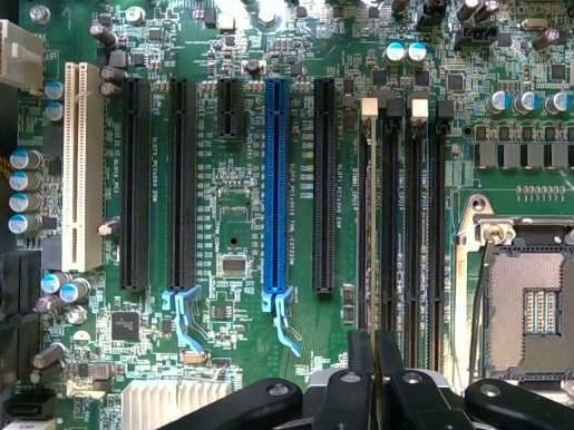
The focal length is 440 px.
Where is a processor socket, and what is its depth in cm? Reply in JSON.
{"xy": [545, 311], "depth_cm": 19.2}
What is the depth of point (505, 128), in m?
0.194
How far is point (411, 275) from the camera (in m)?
0.192
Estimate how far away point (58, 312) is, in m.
0.191
